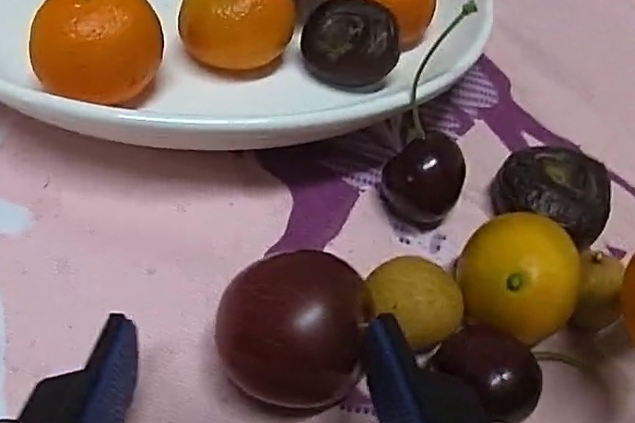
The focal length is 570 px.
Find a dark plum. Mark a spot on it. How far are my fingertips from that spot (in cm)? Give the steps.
Where the fingertips would meet: pixel (248, 337), depth: about 13.1 cm
Dark plum: pixel (291, 327), depth: about 11.6 cm
Forward = object depth - fingertip depth = 11.6 - 13.1 = -1.5 cm
Right of the fingertips: about 0.9 cm
Down from the fingertips: about -0.6 cm
Distance = sqrt(forward^2 + right^2 + down^2) = sqrt((-1.5)^2 + 0.9^2 + (-0.6)^2) = 1.8 cm
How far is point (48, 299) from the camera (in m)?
0.15
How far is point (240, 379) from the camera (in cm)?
12.1
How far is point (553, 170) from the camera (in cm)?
17.3
